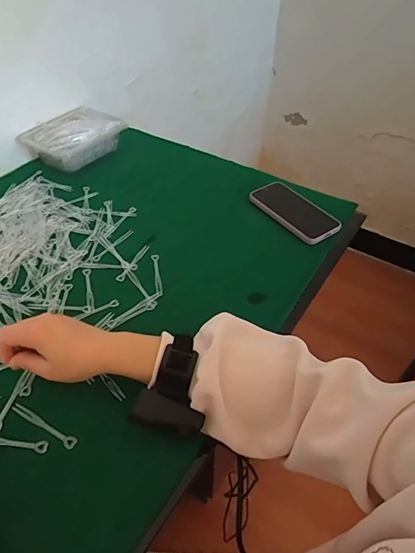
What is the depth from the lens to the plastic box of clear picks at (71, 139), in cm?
80.8
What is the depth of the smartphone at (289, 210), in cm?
69.5
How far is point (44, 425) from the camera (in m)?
0.43
